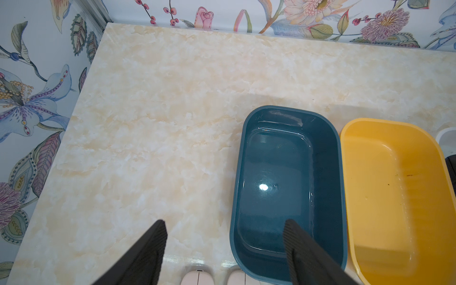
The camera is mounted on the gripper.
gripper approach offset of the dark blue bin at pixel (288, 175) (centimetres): 18.4
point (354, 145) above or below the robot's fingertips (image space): above
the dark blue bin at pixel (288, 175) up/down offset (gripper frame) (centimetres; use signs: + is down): 11.0
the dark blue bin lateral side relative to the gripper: right
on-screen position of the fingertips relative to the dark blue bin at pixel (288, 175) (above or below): below
